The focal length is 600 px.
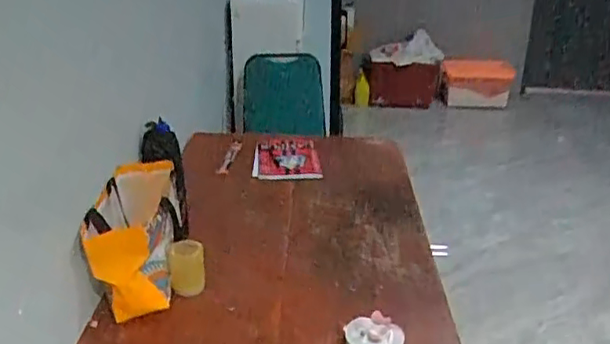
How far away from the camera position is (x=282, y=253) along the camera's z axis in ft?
4.442

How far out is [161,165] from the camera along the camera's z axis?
120.2cm

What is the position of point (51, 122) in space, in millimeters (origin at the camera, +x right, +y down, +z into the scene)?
(-428, -83, 1005)

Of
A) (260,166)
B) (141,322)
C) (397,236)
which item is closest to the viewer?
(141,322)

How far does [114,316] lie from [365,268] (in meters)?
0.514

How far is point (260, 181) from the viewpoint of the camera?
1645 millimetres

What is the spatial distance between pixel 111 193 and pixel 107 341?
10.66 inches

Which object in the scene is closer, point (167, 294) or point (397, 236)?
point (167, 294)

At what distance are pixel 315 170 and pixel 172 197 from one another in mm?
551

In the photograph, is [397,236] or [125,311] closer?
[125,311]

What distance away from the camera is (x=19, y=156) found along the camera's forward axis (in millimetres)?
1024

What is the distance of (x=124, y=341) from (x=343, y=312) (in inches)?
18.59

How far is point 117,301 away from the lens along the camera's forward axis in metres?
1.016

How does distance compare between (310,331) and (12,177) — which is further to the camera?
(310,331)

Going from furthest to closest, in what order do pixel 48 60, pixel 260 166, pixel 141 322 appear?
1. pixel 260 166
2. pixel 141 322
3. pixel 48 60

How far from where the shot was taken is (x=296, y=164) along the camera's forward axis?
1.699 meters

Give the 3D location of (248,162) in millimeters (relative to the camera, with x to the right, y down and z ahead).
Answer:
(-164, -26, 1723)

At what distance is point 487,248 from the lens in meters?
2.469

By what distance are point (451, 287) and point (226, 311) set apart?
1.165m

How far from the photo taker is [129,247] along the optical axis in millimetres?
993

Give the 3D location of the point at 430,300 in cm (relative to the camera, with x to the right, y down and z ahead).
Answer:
(23.5, 23.9, 111.2)

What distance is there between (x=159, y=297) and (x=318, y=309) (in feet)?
1.216

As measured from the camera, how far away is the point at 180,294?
115.7 cm
